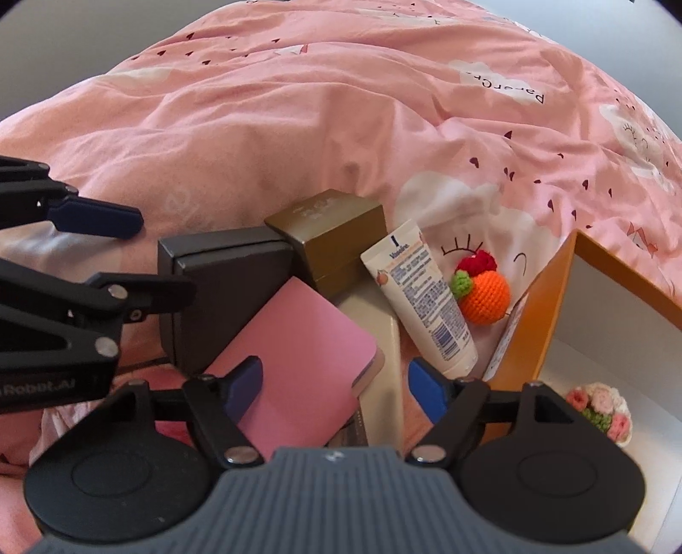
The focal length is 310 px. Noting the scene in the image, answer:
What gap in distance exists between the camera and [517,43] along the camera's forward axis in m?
0.391

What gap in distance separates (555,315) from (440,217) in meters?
0.132

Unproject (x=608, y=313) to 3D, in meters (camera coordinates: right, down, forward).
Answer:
(0.185, 0.017, 0.157)

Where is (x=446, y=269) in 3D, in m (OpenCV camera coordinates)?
(0.088, -0.014, 0.245)

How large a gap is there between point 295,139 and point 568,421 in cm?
22.2

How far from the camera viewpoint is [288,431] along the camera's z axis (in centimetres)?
15.0

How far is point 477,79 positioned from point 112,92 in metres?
0.491

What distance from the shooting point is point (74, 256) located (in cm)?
13.4

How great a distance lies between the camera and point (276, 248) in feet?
0.592

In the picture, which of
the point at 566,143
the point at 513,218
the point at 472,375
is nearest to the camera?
the point at 472,375

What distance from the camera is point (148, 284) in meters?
0.111

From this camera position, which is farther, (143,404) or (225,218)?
(225,218)

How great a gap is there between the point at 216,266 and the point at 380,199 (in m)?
0.136

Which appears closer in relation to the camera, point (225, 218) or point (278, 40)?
point (225, 218)

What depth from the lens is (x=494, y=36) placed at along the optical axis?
39.9 centimetres

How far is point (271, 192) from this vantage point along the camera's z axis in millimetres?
212

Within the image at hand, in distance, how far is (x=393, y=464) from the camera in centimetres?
5.2

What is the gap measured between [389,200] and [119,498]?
9.26 inches

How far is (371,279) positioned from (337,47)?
285mm

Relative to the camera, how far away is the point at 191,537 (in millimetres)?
33

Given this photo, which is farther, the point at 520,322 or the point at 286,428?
the point at 520,322

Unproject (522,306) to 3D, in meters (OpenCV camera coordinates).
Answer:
(0.133, 0.014, 0.200)

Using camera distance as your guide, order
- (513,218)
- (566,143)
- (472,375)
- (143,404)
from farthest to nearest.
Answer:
1. (566,143)
2. (513,218)
3. (472,375)
4. (143,404)
